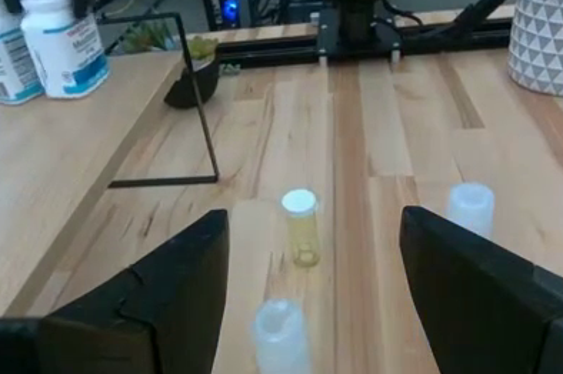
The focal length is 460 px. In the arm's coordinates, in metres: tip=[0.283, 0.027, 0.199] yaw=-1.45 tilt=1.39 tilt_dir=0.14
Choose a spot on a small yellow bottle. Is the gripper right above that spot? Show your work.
Small yellow bottle: pixel (299, 227)
Spot straight below the gripper: below the image
Error right in the image ≈ -0.008 m
Error up in the image ≈ 0.189 m
Image right, in the arm's axes = (cos(yaw), sin(yaw)) = (cos(-1.45), sin(-1.45)) = (0.121, -0.993)
Image up, in the arm's axes = (-sin(yaw), cos(yaw)) = (0.993, 0.121)
Move = error right · image right + error up · image up = -0.008 · (0.121, -0.993) + 0.189 · (0.993, 0.121) = (0.187, 0.031) m
New position = tip + move = (0.283, 0.027) + (0.187, 0.031) = (0.470, 0.058) m
Distance to move = √(0.187² + 0.031²) = 0.190 m
Lined up (within 0.02 m)? 0.190 ≥ 0.02, so no
